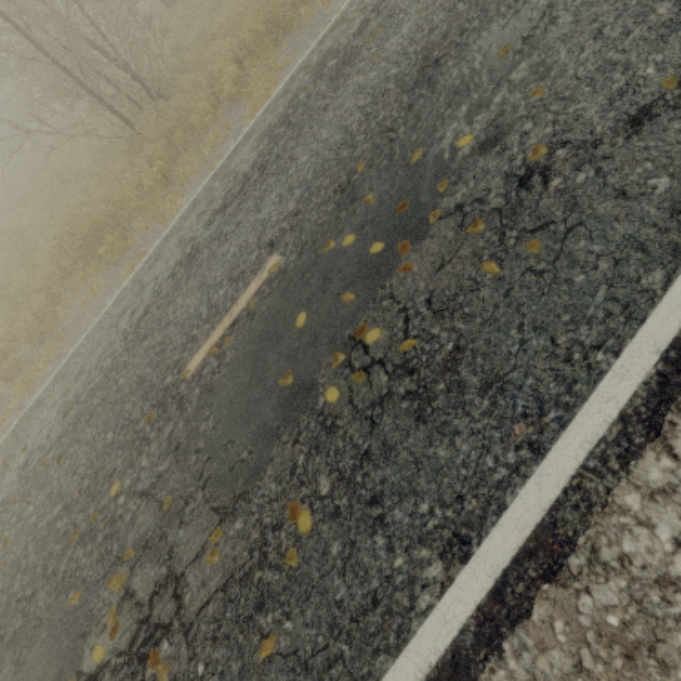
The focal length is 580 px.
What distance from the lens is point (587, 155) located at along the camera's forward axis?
3761 mm

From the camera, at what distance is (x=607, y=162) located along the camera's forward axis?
363cm

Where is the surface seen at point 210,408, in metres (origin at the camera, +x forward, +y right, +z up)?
(5.39, -1.15, -0.58)

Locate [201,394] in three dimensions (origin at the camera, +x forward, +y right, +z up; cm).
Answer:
(561, -129, -46)

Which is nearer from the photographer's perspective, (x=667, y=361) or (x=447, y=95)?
(x=667, y=361)

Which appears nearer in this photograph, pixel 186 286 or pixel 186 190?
pixel 186 286

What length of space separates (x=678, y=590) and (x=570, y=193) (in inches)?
91.9

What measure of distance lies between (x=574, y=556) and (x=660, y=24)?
3.59m

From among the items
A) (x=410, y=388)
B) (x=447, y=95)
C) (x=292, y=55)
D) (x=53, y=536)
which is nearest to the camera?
(x=410, y=388)

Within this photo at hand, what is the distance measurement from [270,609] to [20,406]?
7.62 m

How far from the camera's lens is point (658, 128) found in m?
3.48

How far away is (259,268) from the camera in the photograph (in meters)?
6.01

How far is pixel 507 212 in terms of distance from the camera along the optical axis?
4021 millimetres

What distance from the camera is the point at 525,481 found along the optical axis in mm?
3158

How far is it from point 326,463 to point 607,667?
6.60 feet

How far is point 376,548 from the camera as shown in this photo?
359cm

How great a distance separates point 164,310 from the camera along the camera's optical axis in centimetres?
717

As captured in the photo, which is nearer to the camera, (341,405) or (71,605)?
(341,405)

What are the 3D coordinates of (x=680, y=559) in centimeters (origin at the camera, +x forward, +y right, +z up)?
(266, 152, -96)

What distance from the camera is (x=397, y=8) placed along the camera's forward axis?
6.87 metres

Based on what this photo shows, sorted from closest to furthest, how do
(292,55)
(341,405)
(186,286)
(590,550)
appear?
1. (590,550)
2. (341,405)
3. (186,286)
4. (292,55)

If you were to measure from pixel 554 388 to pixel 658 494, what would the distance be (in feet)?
2.36

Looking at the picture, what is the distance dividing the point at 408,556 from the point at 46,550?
4.37m
